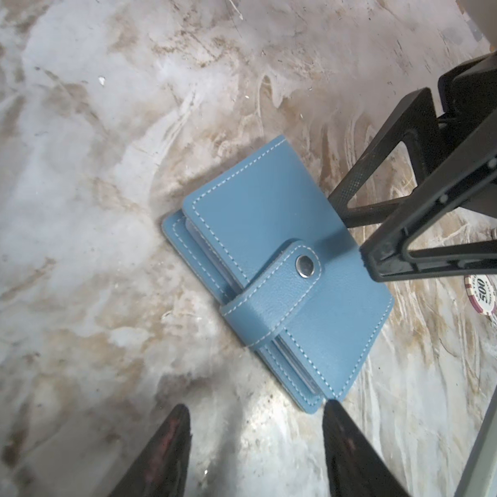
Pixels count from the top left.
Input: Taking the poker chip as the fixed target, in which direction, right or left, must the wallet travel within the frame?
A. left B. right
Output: B
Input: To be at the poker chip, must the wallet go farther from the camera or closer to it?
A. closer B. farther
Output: B
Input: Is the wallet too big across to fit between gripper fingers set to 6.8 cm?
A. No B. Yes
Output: B
